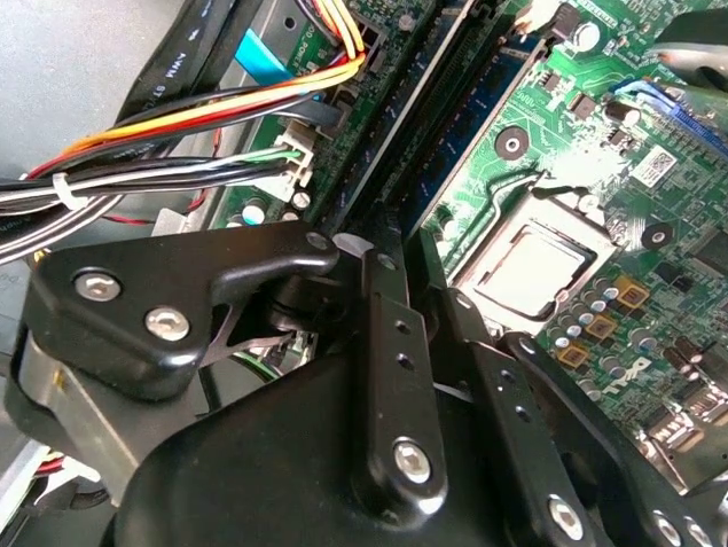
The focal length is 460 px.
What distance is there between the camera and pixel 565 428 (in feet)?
0.334

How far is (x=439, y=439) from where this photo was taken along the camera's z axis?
72 mm

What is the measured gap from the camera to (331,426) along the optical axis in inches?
2.91

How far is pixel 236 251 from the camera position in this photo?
97mm

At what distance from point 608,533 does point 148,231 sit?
0.599 feet

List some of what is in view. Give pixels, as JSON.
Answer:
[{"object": "thin dark strip", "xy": [401, 126]}]

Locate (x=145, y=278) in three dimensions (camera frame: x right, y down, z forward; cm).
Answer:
(-3.8, 0.1, 7.8)

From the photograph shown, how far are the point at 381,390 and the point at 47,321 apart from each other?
2.07 inches

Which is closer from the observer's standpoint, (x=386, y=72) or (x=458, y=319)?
(x=458, y=319)

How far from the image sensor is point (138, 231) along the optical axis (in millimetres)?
188

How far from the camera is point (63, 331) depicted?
6.8 centimetres

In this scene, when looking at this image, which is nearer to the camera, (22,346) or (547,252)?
(22,346)

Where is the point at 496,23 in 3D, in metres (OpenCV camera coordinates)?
(0.039, -0.074, 0.132)

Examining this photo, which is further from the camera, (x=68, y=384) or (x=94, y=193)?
(x=94, y=193)

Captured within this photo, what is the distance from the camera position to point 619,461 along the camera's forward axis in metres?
0.090

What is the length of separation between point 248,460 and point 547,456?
0.166 ft

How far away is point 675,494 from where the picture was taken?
0.089 m

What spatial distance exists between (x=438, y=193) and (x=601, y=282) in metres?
0.089
